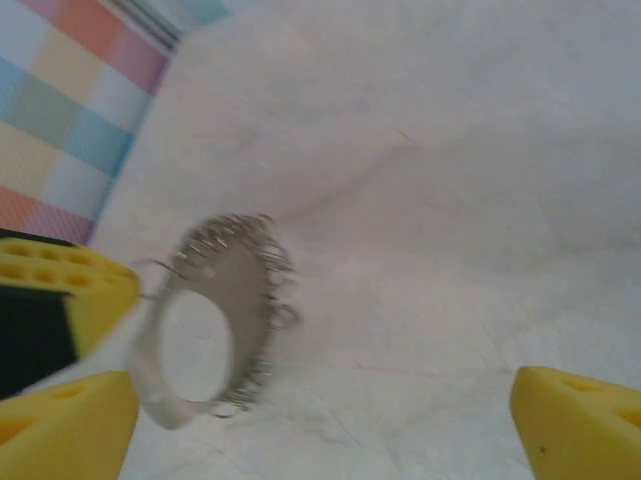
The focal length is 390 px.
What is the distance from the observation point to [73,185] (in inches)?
25.92

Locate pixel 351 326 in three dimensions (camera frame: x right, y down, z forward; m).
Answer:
(0.027, 0.064, 0.297)

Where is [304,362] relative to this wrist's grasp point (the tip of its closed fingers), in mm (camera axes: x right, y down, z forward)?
(-10, 60, 217)

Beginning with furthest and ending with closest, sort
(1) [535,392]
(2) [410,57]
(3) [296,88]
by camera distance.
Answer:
(3) [296,88] → (2) [410,57] → (1) [535,392]

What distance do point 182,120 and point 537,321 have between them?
1.749 feet

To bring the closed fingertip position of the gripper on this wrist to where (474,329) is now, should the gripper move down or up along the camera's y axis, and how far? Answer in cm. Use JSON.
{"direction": "down", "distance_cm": 2.0}

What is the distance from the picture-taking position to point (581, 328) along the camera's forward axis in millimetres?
214

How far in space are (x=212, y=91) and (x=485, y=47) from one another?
38.0cm

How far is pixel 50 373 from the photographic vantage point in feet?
0.547

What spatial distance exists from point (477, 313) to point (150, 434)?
12.92 inches

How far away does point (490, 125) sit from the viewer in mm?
289

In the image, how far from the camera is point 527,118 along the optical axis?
0.274 m

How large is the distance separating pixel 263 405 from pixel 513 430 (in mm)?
184

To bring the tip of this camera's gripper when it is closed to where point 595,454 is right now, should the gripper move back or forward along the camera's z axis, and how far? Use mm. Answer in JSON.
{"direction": "back", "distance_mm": 26}

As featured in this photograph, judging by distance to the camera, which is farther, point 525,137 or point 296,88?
point 296,88

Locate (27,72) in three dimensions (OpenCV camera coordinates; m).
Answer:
(-0.440, -0.258, 0.596)

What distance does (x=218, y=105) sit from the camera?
1.756ft

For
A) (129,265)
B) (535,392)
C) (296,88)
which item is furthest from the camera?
(129,265)

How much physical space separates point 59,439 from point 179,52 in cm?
74.4

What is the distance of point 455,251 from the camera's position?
27.0 centimetres

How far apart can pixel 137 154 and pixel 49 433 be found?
2.104 feet

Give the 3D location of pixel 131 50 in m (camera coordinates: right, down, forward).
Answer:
(-0.336, -0.349, 0.712)

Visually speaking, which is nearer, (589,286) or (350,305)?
(589,286)

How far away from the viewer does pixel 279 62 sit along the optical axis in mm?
485

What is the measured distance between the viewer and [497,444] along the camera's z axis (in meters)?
0.217

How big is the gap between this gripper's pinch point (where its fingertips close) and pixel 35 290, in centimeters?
13.0

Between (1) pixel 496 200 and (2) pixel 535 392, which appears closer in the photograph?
(2) pixel 535 392
